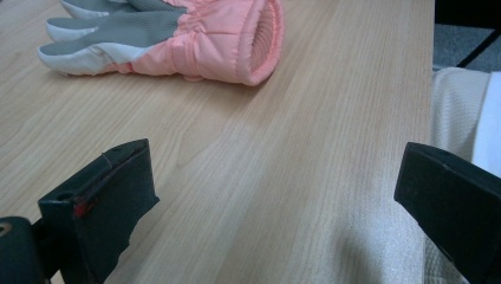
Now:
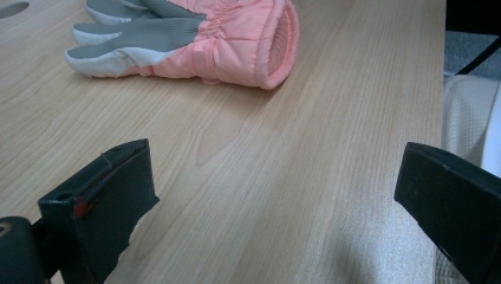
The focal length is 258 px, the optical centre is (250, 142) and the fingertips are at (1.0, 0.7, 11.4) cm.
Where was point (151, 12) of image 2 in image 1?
[130, 5]
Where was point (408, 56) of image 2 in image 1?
[396, 49]
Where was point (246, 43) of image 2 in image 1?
[227, 37]
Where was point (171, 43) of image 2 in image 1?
[149, 38]
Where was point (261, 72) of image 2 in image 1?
[243, 68]
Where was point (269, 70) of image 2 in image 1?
[253, 65]
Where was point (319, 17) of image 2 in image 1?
[306, 9]
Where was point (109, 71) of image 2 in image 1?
[85, 69]
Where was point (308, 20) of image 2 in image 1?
[295, 13]
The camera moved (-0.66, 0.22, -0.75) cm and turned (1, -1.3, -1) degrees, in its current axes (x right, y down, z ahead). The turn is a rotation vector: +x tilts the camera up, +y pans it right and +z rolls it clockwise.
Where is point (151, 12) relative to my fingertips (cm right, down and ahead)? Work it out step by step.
Match in image 1: (130, 5)
Lens distortion: small
Without the rotation = (130, 5) rotated by (-1, 1.3, 1) degrees = (140, 10)
Disparity in x = 140 - 151 = -11 px
Pixels from centre = 140 - 250 = -110 px
Depth = (focal length * move right - pixels from centre * move ahead) / disparity = (258 * (-0.66) - (-110) * (-0.75)) / (-11) = (-170.28 - 82.5) / (-11) = -252.78 / (-11) = 23.0 cm
Right of the camera ~ -8.9 cm
Down from the camera ~ -11.8 cm
From the fingertips = (right, down, depth) - fingertips = (-8.9, -11.8, 23.0) - (1.0, 0.7, 11.4) = (-9.9, -12.5, 11.6) cm
Between the fingers? no
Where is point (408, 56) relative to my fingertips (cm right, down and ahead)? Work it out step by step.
Match in image 1: (396, 49)
Lens distortion: small
Without the rotation = (396, 49) rotated by (-1, 1.3, 1) degrees = (404, 55)
Disparity in x = 404 - 408 = -4 px, too small to triangulate
Estimated depth ~ 20.2 cm
Right of the camera = (x - centre x) * depth / focal length = (408 - 250) * 20.2 / 258 = 12.4 cm
Down from the camera = (y - centre y) * depth / focal length = (56 - 142) * 20.2 / 258 = -6.7 cm
From the fingertips = (right, down, depth) - fingertips = (12.4, -6.7, 20.2) - (1.0, 0.7, 11.4) = (11.4, -7.4, 8.8) cm
Between the fingers? no
